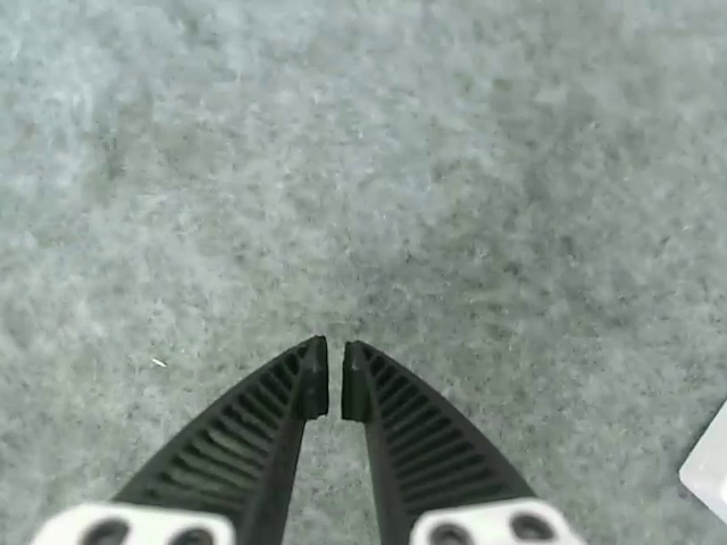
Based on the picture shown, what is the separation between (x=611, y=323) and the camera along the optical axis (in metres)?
0.167

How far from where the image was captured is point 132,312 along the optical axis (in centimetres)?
15.8

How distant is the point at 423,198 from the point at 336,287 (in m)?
0.040

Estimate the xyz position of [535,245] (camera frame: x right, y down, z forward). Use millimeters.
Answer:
(57, -7, 166)

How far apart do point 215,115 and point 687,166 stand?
15.3 cm

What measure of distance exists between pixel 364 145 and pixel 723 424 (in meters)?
0.148

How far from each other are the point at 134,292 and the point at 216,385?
3.8 centimetres

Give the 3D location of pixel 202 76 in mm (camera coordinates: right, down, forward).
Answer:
(-48, -59, 159)

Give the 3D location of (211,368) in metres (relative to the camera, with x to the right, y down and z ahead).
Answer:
(-0.045, 0.031, 0.159)

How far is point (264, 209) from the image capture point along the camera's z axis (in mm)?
160

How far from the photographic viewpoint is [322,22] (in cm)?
16.2

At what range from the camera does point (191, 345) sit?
0.521 ft

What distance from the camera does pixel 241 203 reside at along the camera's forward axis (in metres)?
0.160

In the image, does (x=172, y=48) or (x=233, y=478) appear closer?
(x=233, y=478)

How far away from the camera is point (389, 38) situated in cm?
16.3

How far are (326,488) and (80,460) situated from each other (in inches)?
2.96

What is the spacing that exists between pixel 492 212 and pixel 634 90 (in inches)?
2.45

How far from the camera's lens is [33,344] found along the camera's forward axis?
15.6 cm

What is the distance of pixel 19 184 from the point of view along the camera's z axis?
0.511ft

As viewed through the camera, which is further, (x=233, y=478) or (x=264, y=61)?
(x=264, y=61)
